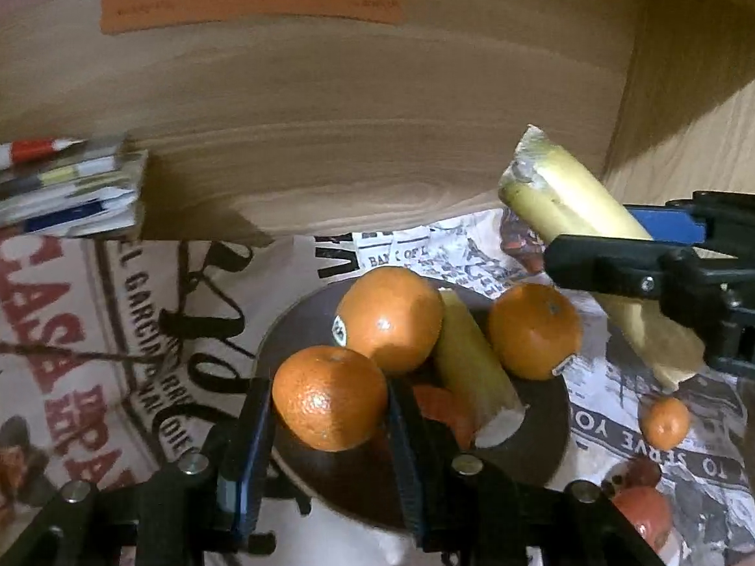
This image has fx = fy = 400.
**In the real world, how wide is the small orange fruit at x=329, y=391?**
3.2 cm

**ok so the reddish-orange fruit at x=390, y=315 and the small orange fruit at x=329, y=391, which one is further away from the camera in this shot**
the reddish-orange fruit

